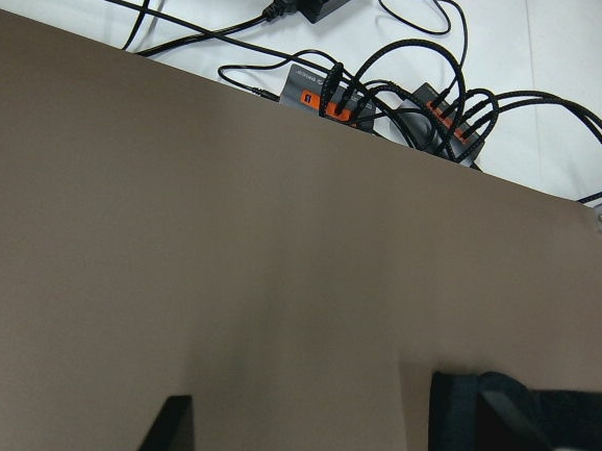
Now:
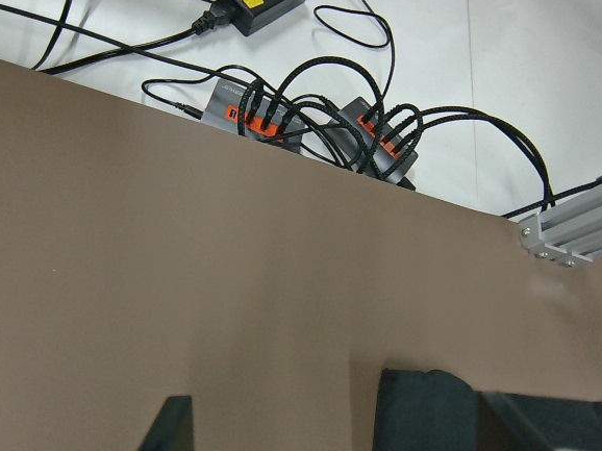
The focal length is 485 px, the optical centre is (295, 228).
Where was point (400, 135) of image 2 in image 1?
[468, 121]
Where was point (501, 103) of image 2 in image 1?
[562, 90]
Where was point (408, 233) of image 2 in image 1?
[488, 216]
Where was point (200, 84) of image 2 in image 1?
[274, 70]
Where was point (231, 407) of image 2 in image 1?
[330, 381]
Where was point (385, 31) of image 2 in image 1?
[447, 18]
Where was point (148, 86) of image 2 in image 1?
[224, 72]
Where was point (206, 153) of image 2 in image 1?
[293, 135]
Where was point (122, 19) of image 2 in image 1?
[196, 6]
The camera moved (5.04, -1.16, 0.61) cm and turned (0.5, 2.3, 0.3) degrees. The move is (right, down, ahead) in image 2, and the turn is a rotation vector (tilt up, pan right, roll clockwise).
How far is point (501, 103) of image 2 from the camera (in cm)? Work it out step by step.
Same point in image 1: (562, 90)
Lens distortion: small
With the camera's turn undone = (562, 90) rotated by (-0.5, -2.3, -0.3) degrees = (536, 96)
Parallax in x = 536 - 501 = 35 px
Pixels from centre = 536 - 295 = 241 px
Depth = (focal length · move right - pixels from centre · move ahead) / parallax = (485 · 5.04 - 241 · 0.61) / 35 = (2444.4 - 147.01) / 35 = 2297.39 / 35 = 65.6 cm
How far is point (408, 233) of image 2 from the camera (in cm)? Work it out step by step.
Same point in image 1: (488, 216)
Lens distortion: small
With the camera's turn undone = (488, 216) rotated by (-0.5, -2.3, -0.3) degrees = (466, 219)
Parallax in x = 466 - 408 = 58 px
Pixels from centre = 466 - 295 = 171 px
Depth = (focal length · move right - pixels from centre · move ahead) / parallax = (485 · 5.04 - 171 · 0.61) / 58 = (2444.4 - 104.31) / 58 = 2340.09 / 58 = 40.3 cm
